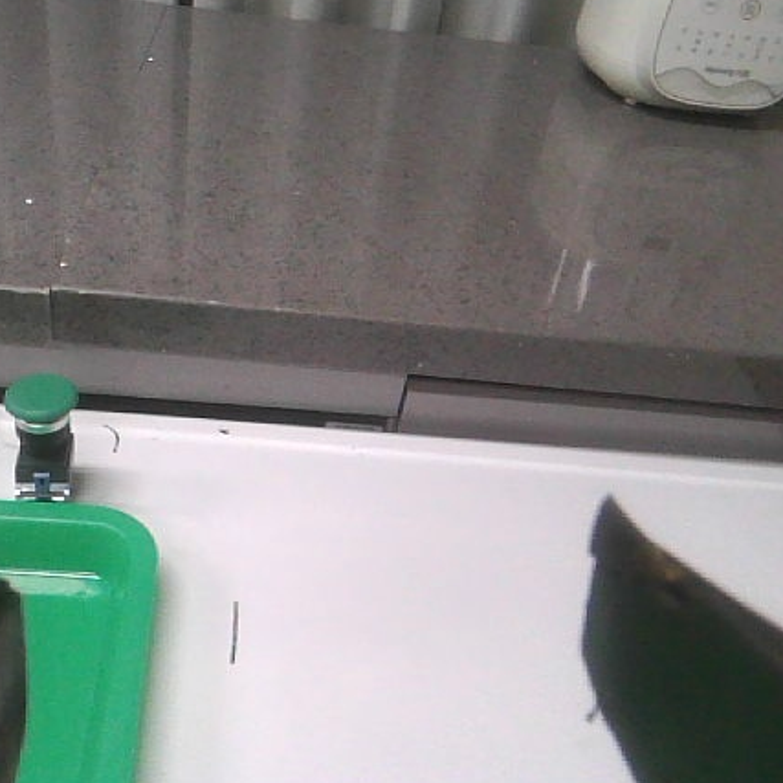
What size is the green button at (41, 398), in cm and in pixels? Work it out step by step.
Real span ≈ 3.8 cm
Endpoints: (4, 398), (77, 398)
Apparent span = 77 - 4 = 73 px
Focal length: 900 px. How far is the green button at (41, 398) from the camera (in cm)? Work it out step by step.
Distance from the camera = focal length · real span / apparent span = 900 · 3.8 / 73 = 46.8 cm
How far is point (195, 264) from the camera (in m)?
0.578
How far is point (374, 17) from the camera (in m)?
1.041
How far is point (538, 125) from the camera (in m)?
0.851
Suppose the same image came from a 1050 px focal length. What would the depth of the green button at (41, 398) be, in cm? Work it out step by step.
Distance from the camera = focal length · real span / apparent span = 1050 · 3.8 / 73 = 54.7 cm
